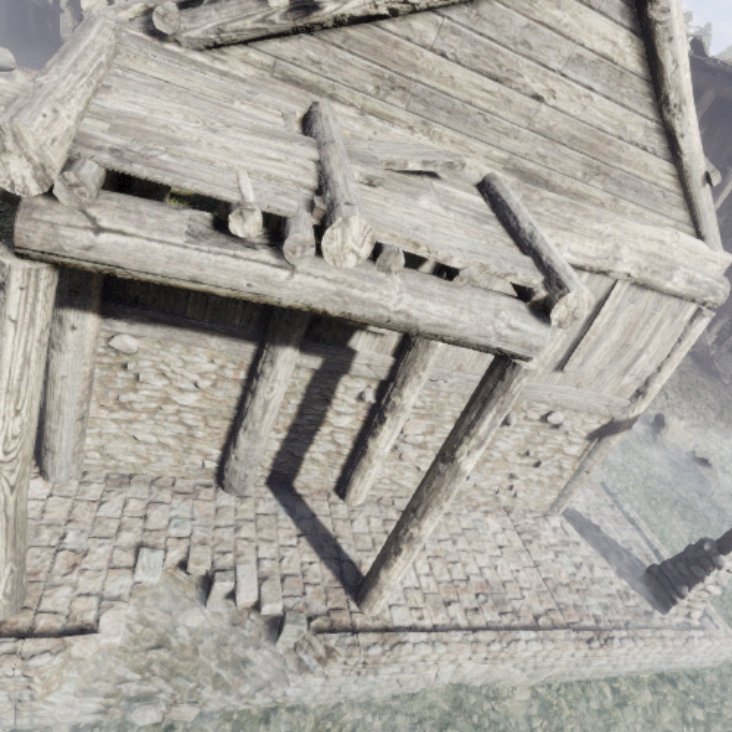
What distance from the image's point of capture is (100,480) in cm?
700

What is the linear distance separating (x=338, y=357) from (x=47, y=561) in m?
4.62

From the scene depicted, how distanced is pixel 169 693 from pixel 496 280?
283 inches

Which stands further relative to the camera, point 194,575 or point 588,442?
point 588,442

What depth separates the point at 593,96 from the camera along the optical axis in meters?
5.56

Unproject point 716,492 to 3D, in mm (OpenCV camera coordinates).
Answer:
(10202, 3684, 14340)

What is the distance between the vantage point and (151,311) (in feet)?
19.1

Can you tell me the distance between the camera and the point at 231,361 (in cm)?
651

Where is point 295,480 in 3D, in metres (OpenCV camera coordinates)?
(-1.27, 2.04, 8.33)

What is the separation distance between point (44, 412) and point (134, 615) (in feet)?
10.2

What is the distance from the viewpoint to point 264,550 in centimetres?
713

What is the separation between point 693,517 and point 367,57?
14.1m

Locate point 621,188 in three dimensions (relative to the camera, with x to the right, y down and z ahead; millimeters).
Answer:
(3414, -2390, 6484)

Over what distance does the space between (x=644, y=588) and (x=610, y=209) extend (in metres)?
7.60

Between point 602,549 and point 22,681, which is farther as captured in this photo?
point 602,549

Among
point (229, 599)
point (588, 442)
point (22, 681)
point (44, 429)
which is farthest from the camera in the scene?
point (588, 442)

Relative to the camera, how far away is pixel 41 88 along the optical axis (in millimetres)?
3049

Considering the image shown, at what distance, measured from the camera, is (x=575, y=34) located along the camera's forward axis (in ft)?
16.6

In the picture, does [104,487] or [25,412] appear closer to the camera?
[25,412]

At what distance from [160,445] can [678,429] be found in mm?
15570

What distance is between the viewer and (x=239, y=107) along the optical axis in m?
4.54

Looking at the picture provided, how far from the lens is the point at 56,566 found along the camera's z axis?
5.80 metres

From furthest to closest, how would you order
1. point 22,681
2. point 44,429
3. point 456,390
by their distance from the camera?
1. point 456,390
2. point 44,429
3. point 22,681
